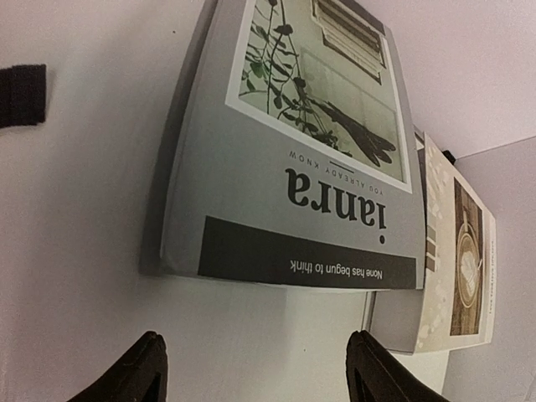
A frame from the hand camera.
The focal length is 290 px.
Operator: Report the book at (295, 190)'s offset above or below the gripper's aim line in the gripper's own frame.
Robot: 1.6 in up
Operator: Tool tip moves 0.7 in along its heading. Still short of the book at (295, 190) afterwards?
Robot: yes
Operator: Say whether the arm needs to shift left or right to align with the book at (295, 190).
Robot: right
